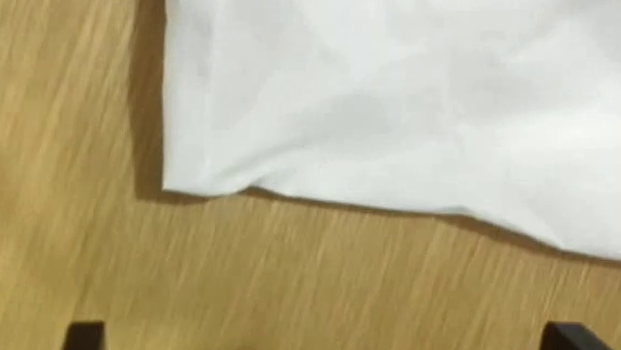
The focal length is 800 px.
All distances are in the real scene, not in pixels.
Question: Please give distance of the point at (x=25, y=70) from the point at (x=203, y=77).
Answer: Just about 5.2 centimetres.

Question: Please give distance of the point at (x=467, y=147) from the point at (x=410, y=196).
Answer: Just about 2.4 centimetres.

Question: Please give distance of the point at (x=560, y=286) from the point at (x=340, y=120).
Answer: Just about 9.7 centimetres.

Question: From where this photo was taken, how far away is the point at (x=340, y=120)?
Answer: 25.2 centimetres or so.

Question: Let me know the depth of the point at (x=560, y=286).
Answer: 28.3 centimetres from the camera.

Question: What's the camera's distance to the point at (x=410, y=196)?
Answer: The depth is 26.1 centimetres.

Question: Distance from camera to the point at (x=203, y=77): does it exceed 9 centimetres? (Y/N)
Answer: Y

